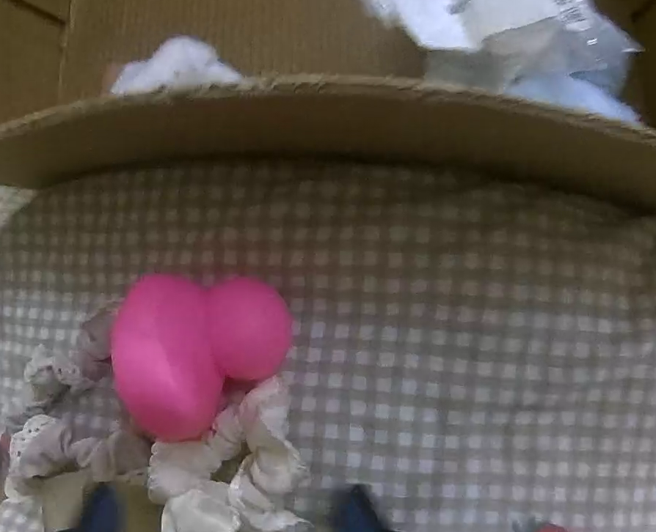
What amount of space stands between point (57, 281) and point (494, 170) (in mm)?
153

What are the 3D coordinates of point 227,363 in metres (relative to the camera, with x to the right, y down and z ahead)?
(-0.025, 0.024, 0.109)

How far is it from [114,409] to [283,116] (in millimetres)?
107

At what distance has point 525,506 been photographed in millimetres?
108

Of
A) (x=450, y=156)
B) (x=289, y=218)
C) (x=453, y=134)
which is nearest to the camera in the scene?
(x=453, y=134)

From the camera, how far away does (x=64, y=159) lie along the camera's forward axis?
0.393ft

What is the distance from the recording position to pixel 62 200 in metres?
0.153

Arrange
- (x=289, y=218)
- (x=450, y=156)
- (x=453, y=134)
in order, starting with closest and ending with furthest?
(x=453, y=134)
(x=450, y=156)
(x=289, y=218)

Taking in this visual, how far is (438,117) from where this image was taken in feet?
0.270

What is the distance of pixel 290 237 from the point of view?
0.135 metres

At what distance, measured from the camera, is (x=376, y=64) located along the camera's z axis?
0.542 ft

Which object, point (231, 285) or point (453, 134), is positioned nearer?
point (453, 134)

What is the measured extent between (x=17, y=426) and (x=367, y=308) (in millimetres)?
136

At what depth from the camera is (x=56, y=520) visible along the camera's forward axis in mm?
98

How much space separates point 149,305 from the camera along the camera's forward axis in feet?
0.344

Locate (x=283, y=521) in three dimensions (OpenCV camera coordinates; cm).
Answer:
(-0.9, 6.4, 10.0)

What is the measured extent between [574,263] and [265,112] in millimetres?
94

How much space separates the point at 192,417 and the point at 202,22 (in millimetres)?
168

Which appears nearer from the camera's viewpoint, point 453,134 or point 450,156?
point 453,134

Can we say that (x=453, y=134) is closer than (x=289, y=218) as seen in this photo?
Yes

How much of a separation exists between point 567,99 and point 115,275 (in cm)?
15.2

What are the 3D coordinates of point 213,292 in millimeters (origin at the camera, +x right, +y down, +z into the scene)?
(-30, 7, 115)

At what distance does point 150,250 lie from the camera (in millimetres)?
143
